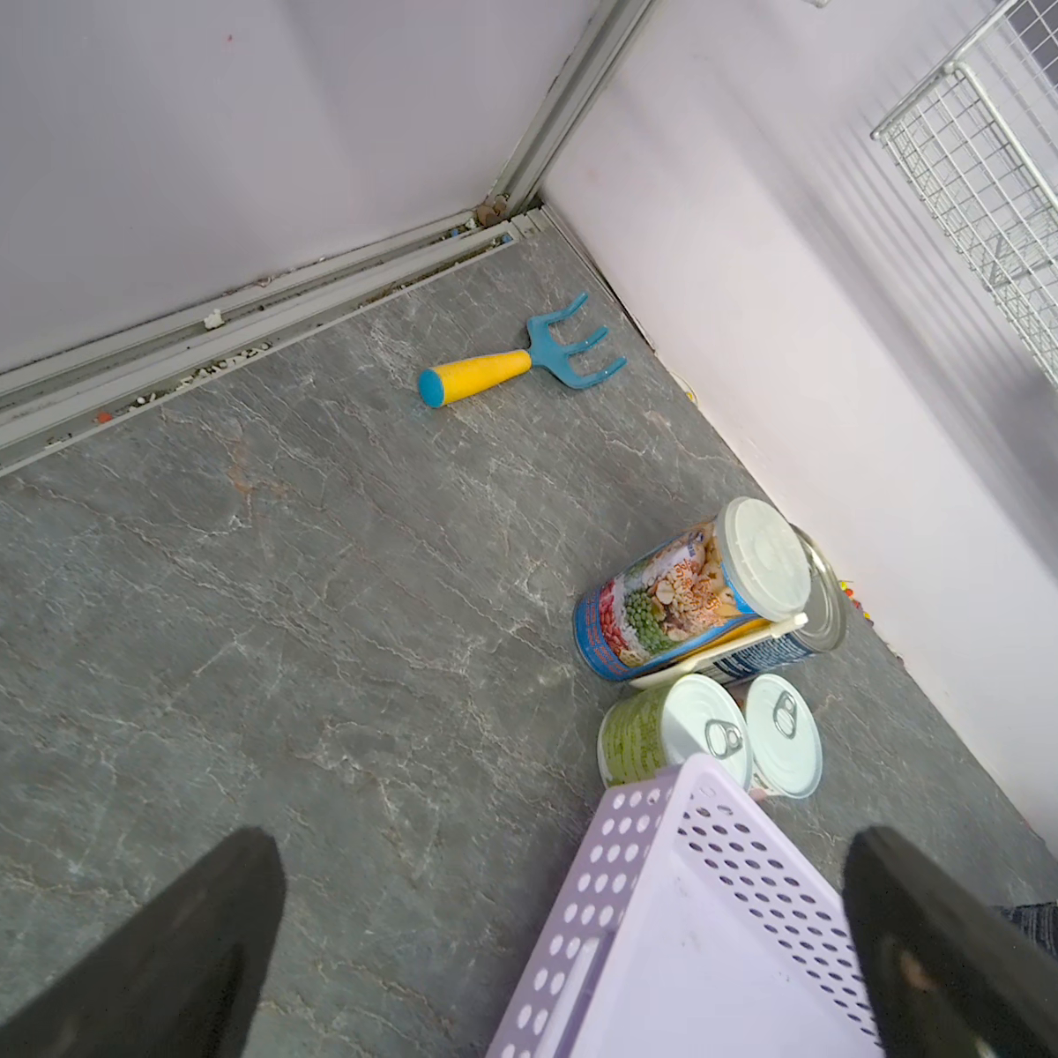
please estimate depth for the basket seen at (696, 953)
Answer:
35.2cm
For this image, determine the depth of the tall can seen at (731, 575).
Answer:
31.3cm
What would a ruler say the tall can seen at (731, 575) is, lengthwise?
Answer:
15.2cm
